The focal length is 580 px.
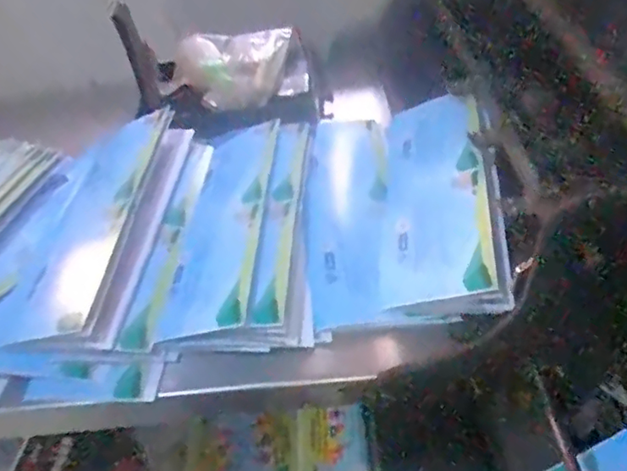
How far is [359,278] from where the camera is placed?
22.11 inches

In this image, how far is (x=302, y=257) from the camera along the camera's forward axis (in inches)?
22.50

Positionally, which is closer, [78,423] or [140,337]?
[140,337]

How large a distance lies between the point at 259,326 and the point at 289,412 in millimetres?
687

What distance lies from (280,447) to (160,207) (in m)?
0.658

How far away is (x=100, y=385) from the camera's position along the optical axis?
0.525 metres

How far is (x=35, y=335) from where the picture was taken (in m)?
0.523

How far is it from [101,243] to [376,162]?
1.034 ft

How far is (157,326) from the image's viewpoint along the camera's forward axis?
1.704 feet

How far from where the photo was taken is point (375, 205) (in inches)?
25.27

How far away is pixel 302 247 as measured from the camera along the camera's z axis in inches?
22.81

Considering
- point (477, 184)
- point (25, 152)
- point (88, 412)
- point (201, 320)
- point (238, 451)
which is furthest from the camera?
point (88, 412)

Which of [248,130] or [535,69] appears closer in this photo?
[535,69]

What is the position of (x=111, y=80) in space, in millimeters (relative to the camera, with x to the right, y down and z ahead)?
(-384, -295, 1108)

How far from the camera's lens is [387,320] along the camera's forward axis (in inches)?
20.88

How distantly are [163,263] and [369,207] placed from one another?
227mm

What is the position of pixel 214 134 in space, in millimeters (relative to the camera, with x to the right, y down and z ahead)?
(-122, -125, 719)

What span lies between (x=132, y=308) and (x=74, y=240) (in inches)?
4.57

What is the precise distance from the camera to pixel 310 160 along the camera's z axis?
682 millimetres

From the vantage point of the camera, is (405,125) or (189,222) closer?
(189,222)

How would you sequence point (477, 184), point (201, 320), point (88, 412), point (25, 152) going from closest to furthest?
point (201, 320)
point (477, 184)
point (25, 152)
point (88, 412)

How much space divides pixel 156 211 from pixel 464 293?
0.325 m

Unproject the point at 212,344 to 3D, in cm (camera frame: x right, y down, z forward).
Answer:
(-9.0, 9.7, 51.9)
